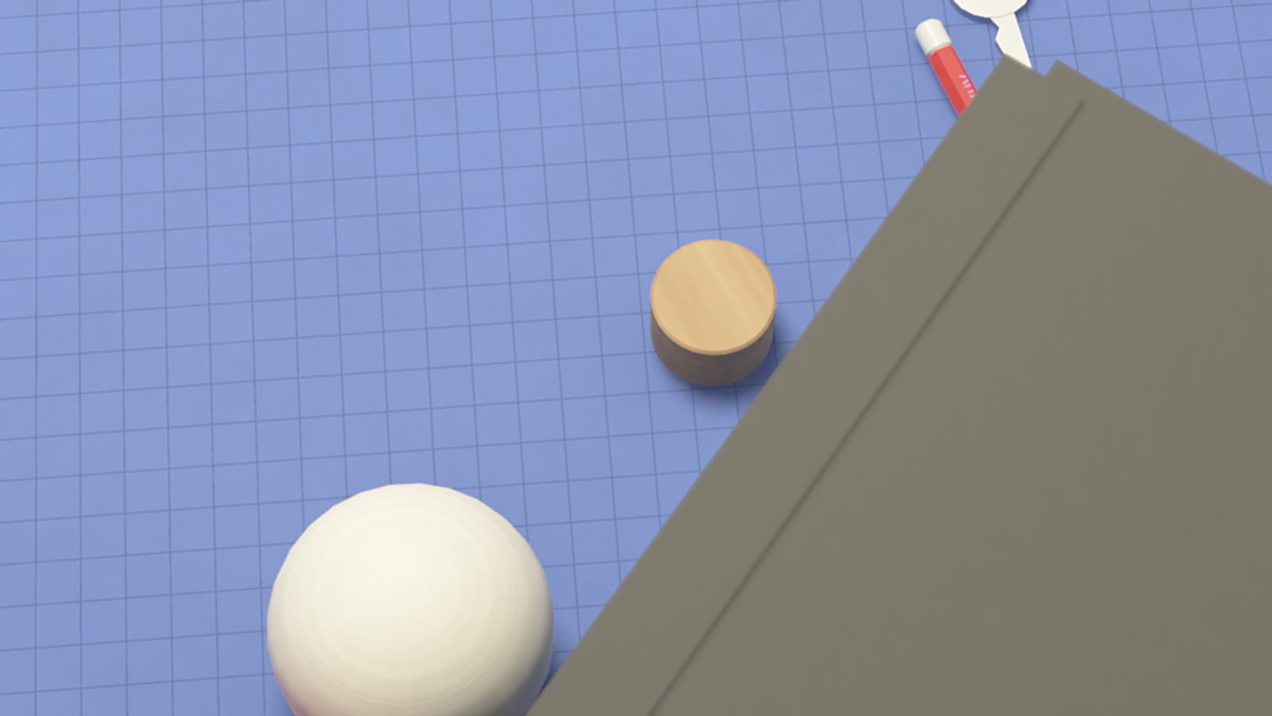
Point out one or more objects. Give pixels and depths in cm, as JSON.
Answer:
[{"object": "cylinder", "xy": [712, 312], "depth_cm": 69.7}]

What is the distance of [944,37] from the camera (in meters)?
0.743

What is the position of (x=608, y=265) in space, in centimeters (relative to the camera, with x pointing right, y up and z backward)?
(-0.7, 2.4, -72.6)

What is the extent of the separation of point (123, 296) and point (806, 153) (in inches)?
7.14

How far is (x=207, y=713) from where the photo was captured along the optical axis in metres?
0.679

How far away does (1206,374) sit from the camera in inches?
14.66

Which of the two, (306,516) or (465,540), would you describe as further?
(306,516)

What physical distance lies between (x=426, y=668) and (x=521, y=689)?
27 millimetres

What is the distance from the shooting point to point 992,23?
751mm

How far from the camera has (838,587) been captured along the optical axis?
1.184ft

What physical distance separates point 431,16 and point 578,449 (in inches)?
5.14

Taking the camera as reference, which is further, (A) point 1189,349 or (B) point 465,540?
(B) point 465,540

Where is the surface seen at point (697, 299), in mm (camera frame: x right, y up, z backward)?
(15, 15, -698)

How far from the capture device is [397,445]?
27.81 inches

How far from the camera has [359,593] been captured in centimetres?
62.3

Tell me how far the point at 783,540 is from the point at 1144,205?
0.069 metres

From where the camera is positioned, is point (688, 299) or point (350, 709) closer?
point (350, 709)

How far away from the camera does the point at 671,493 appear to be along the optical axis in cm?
70.2
